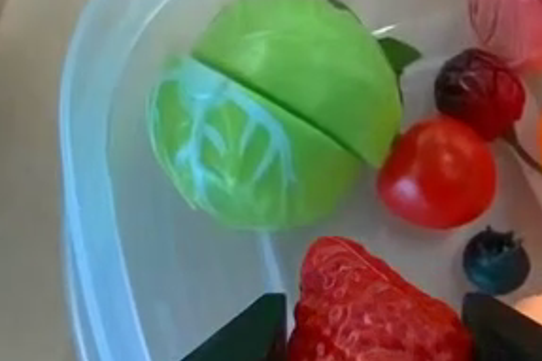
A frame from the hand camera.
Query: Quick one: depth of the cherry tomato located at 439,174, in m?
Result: approx. 0.134m
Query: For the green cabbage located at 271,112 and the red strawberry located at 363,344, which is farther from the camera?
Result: the green cabbage
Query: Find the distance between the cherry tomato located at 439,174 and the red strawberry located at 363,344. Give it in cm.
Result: approx. 5.3cm
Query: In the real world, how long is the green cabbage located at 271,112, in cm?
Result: approx. 4.4cm
